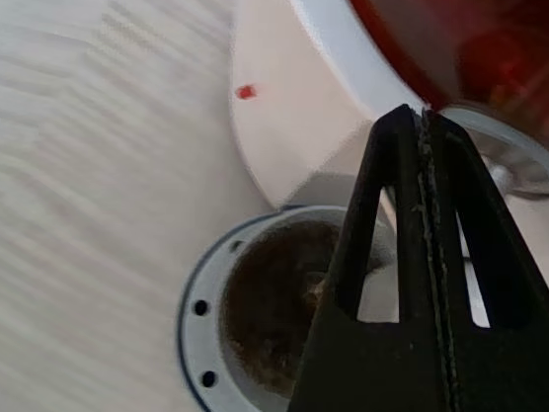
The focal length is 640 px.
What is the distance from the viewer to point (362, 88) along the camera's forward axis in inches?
5.71

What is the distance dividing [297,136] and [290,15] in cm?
7.0

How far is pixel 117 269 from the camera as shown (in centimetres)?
37.1

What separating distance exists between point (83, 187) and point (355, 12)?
0.862ft

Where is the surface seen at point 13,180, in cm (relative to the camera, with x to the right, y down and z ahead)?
(-14.3, -1.5, 37.1)

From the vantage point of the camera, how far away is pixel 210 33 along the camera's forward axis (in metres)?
0.390

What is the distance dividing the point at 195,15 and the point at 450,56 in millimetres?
285

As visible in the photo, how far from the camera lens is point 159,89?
1.258 feet

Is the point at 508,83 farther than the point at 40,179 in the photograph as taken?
No

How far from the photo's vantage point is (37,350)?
1.191ft

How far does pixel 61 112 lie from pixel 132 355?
5.59 inches

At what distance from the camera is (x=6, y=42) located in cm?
37.8

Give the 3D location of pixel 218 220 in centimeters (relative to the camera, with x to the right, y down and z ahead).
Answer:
(-3.2, 0.8, 37.9)

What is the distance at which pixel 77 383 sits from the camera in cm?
36.3

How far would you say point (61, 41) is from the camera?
1.251ft

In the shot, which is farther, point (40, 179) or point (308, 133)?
point (40, 179)

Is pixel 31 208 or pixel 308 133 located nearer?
pixel 308 133
